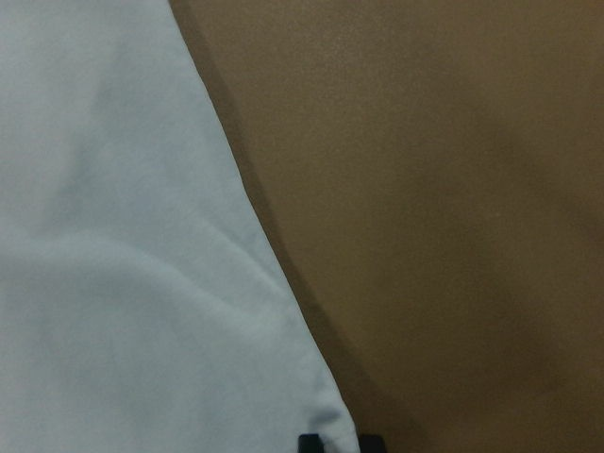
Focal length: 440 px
Looking at this photo, what's the depth of pixel x=200, y=154? (Unit: inches)

~7.3 inches

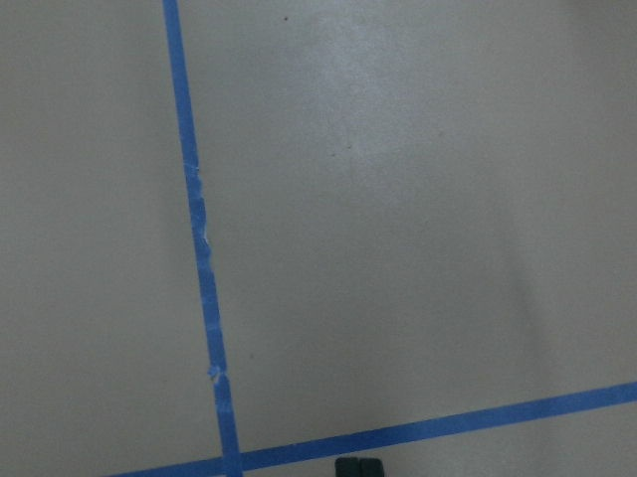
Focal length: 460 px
Looking at this photo, what's the depth of pixel x=166, y=120? (Unit: inches)

~11.9 inches

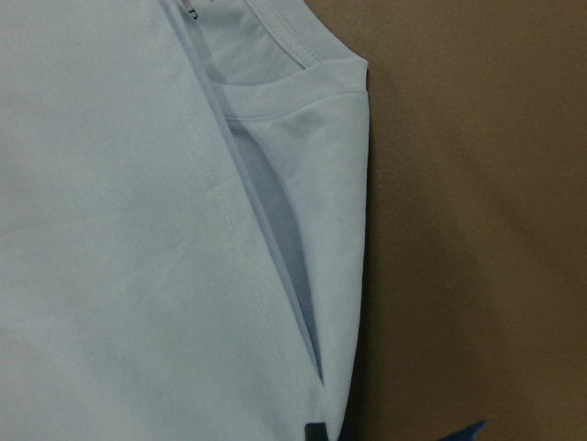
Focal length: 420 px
Looking at this photo, what's the depth of pixel x=528, y=31? (Unit: inches)

~7.6 inches

